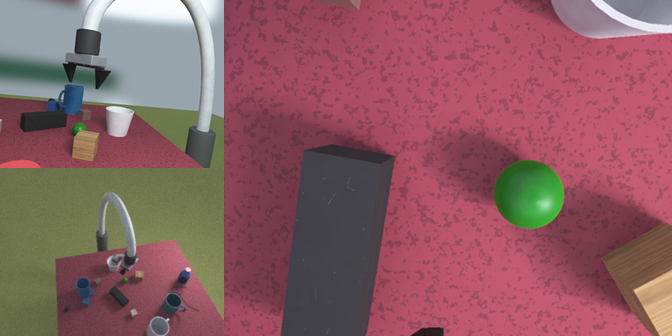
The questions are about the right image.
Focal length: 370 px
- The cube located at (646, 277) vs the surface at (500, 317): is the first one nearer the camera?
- yes
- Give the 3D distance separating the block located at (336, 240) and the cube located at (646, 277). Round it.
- around 17 cm
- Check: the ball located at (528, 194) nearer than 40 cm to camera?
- yes
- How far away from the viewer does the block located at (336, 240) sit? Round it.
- around 20 cm
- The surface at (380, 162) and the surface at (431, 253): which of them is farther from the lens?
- the surface at (431, 253)
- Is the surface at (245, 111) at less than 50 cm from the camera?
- yes
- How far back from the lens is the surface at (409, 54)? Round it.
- around 23 cm
